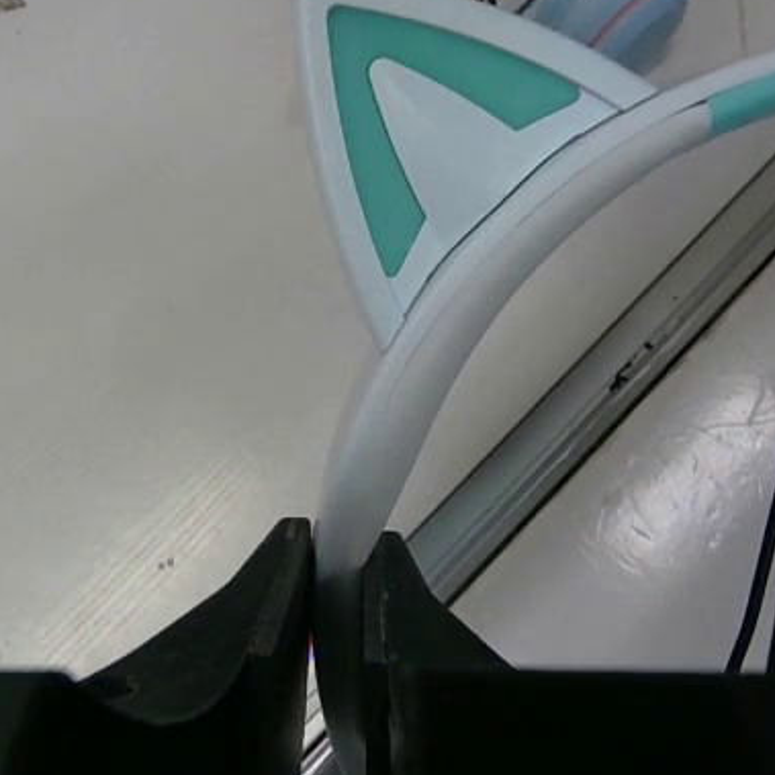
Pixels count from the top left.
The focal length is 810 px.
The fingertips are 29cm off the work surface.
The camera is 44cm above the work surface.
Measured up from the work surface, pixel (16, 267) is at 0cm.
